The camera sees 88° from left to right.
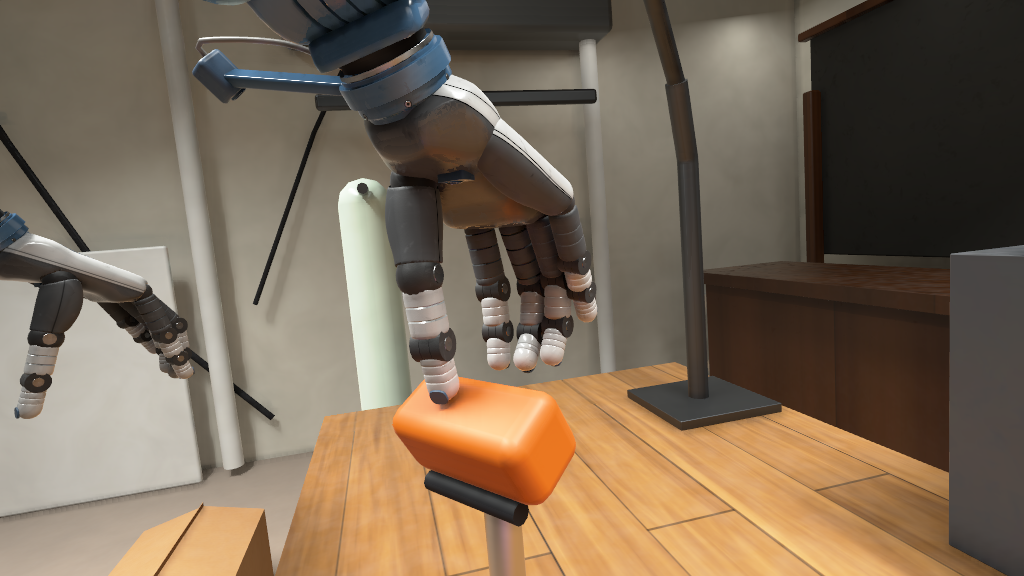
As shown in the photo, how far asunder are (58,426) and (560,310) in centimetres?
320.5

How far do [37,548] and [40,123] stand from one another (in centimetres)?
199.8

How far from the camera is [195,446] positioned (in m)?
2.760

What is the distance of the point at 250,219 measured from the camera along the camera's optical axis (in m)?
2.911

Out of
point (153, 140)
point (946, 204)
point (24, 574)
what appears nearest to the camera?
point (24, 574)

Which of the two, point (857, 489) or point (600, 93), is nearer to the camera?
point (857, 489)

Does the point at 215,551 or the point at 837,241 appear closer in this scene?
the point at 215,551

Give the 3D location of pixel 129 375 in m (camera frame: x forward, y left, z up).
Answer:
(2.654, 1.916, -0.438)

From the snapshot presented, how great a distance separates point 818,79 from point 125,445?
4.295 m

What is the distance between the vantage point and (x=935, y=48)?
247.4cm

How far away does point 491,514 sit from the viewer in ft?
1.167

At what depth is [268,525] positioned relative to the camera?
229.9 centimetres

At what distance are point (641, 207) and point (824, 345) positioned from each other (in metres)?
1.591

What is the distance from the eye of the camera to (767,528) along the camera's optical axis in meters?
0.718

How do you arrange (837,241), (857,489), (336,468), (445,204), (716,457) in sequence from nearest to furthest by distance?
(445,204) → (857,489) → (716,457) → (336,468) → (837,241)

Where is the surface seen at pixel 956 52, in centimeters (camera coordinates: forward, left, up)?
(238.9, -200.4, 106.2)

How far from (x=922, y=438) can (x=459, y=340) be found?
2258 mm

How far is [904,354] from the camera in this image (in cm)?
180.8

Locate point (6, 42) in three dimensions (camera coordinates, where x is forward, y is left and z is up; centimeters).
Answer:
(258.2, 246.4, 119.7)

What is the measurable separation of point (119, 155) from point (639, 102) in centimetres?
297.0

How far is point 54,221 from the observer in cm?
269.1

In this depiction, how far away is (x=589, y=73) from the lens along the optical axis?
3.108 m

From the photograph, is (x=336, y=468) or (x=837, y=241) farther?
(x=837, y=241)
